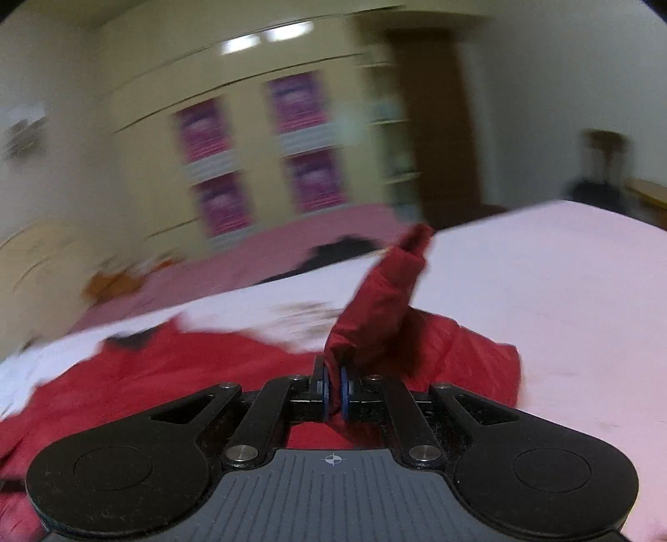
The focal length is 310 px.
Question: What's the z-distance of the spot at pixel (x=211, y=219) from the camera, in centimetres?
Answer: approximately 238.9 centimetres

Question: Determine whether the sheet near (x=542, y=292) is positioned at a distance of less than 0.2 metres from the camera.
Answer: no

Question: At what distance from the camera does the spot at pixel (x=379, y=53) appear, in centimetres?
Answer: approximately 220.9 centimetres

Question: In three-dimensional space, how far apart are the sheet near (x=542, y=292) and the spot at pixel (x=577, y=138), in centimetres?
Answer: approximately 221.6 centimetres

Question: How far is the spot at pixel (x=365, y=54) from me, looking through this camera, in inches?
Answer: approximately 86.2 inches

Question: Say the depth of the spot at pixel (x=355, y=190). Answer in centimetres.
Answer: approximately 246.3 centimetres

